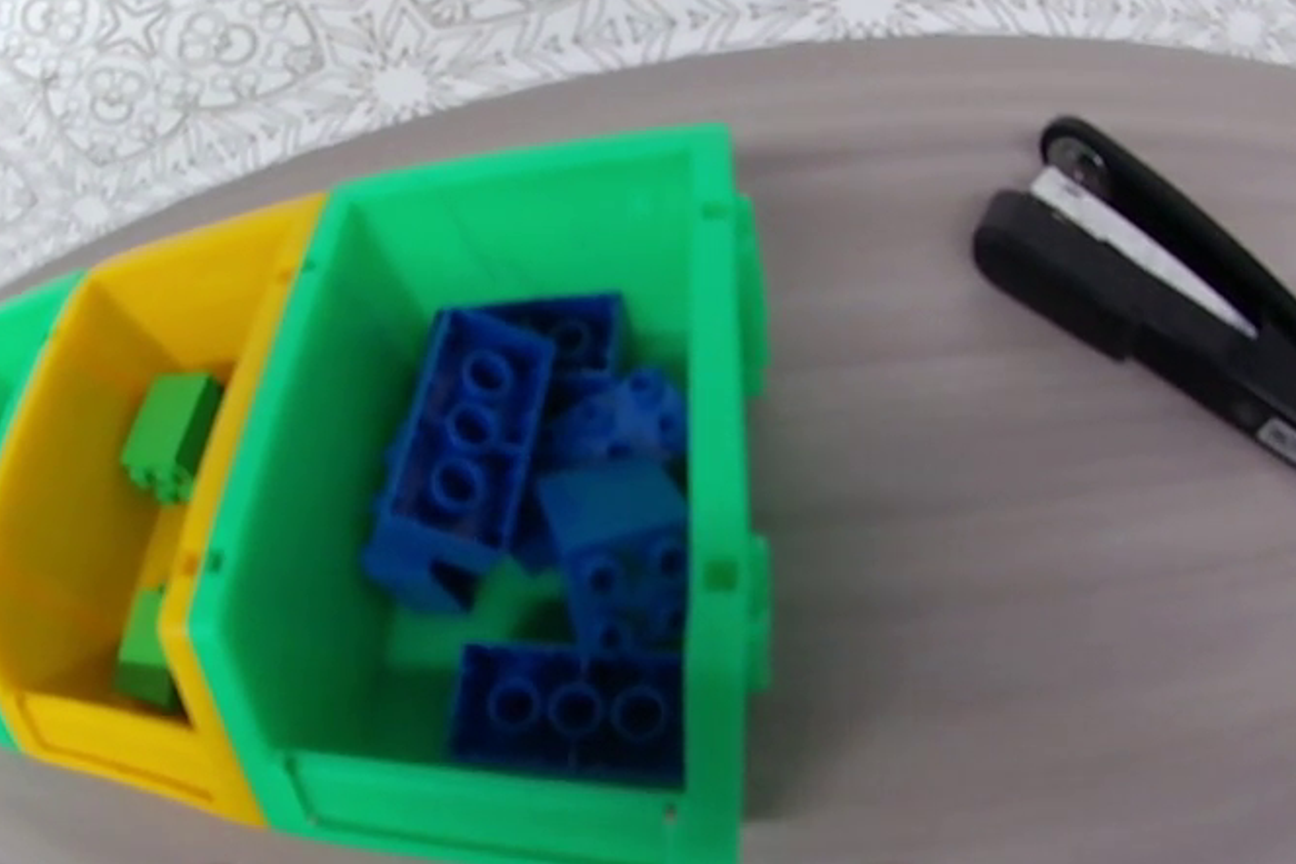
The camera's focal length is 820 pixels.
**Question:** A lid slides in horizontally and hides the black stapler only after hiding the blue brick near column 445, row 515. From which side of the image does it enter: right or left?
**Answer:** left

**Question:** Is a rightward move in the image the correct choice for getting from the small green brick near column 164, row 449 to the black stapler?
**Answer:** yes

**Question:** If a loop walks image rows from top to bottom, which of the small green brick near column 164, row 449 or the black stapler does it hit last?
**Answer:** the small green brick

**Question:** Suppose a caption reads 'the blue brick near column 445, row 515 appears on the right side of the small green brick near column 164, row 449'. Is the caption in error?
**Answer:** no

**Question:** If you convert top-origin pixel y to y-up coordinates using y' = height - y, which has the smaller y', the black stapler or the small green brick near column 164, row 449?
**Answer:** the small green brick

